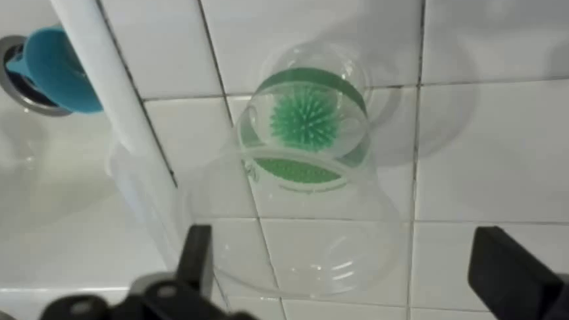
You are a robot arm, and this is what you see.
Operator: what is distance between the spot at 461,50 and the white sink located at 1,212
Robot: 62.2 centimetres
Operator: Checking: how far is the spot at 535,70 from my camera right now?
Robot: 25.5 centimetres
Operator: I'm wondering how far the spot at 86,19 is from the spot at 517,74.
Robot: 23.3 centimetres
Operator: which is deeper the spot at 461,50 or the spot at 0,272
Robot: the spot at 0,272
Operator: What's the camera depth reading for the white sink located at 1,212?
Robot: 63.4 centimetres
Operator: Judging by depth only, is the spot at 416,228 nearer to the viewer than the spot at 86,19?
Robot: no
